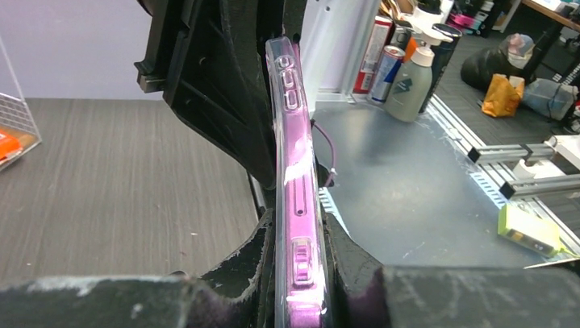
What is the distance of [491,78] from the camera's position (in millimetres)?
2959

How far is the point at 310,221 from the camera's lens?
0.086 metres

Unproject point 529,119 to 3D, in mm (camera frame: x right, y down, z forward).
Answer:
(2030, -377, 2826)

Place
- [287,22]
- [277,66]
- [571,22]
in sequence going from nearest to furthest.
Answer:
[277,66]
[287,22]
[571,22]

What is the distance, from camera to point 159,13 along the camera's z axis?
185 millimetres

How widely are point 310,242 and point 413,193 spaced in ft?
2.013

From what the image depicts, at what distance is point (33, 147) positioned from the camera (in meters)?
0.581

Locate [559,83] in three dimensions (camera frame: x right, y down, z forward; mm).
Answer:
(2371, -711, 2922)

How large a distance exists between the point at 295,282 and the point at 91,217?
20.06 inches

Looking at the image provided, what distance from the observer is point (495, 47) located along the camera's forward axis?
2923 millimetres

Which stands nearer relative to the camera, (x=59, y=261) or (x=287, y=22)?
(x=287, y=22)

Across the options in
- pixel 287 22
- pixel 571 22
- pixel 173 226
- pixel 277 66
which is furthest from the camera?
pixel 571 22

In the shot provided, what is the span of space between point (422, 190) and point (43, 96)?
754 millimetres

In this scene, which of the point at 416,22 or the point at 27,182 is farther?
the point at 416,22

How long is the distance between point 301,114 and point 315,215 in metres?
0.040

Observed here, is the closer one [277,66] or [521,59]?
[277,66]

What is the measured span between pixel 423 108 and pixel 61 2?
779mm

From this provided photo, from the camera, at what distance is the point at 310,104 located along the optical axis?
510mm

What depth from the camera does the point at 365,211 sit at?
0.594 m

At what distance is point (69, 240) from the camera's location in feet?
1.533

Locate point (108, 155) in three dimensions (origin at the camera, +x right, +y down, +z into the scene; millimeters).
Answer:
(-301, -13, 597)

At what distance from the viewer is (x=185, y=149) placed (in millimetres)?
640

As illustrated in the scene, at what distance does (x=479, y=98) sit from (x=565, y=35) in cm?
95.3
